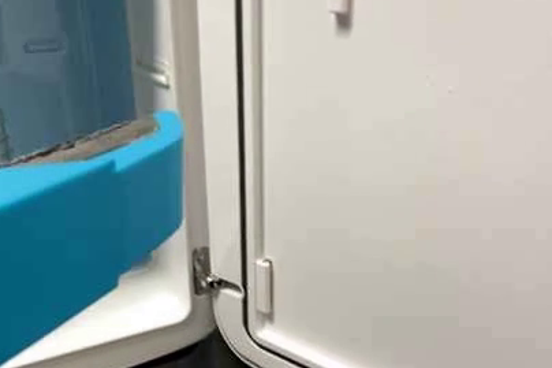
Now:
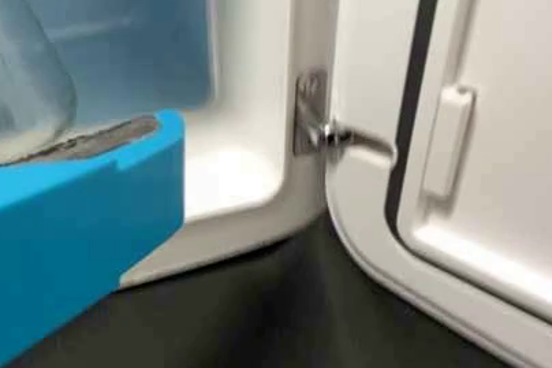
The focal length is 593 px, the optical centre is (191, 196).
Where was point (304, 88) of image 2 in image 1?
[198, 257]
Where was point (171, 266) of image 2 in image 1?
[126, 365]
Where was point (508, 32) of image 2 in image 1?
[278, 233]
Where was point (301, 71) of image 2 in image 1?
[195, 247]
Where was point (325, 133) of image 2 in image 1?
[209, 281]
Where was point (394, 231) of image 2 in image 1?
[249, 334]
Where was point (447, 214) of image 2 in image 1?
[272, 322]
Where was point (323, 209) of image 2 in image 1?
[215, 326]
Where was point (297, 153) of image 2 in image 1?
[197, 294]
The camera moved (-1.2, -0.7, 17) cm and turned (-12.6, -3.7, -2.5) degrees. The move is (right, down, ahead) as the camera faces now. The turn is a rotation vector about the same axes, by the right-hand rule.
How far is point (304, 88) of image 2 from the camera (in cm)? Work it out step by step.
Match in image 1: (198, 257)
Lens distortion: small
Without the rotation = (198, 257) rotated by (12.6, 3.7, 2.5) degrees = (237, 127)
Shift in x = 237 - 304 = -67 px
Pixels from centre = 237 - 191 = 46 px
Depth = (focal length * move right - pixels from centre * move ahead) / shift = (593 * (-1.2) - 46 * 17) / (-67) = (-711.6 - 782) / (-67) = -1493.6 / (-67) = 22.3 cm
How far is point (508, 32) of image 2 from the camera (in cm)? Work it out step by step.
Match in image 1: (278, 233)
Lens distortion: small
Without the rotation = (278, 233) rotated by (12.6, 3.7, 2.5) degrees = (320, 106)
Shift in x = 320 - 508 = -188 px
Pixels from centre = 320 - 191 = 129 px
Depth = (focal length * move right - pixels from centre * move ahead) / shift = (593 * (-1.2) - 129 * 17) / (-188) = (-711.6 - 2193) / (-188) = -2904.6 / (-188) = 15.4 cm
